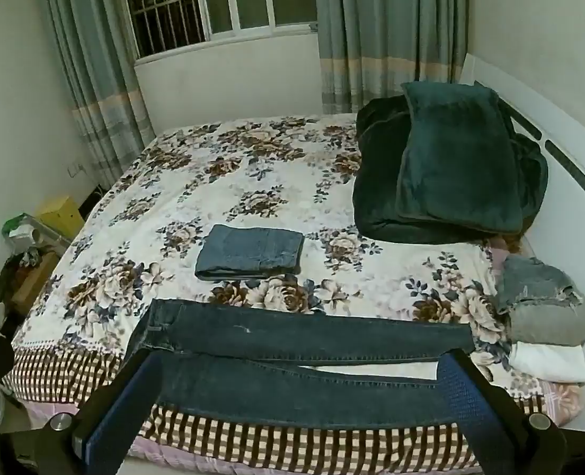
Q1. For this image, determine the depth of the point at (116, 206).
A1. Around 48.4 inches.

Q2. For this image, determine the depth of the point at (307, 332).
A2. Around 30.0 inches.

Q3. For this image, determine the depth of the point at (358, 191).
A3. Around 39.2 inches.

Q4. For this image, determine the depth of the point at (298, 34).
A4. Around 59.5 inches.

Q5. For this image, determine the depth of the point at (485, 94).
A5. Around 35.0 inches.

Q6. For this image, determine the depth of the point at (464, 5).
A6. Around 45.8 inches.

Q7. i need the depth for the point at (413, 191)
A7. Around 33.8 inches.

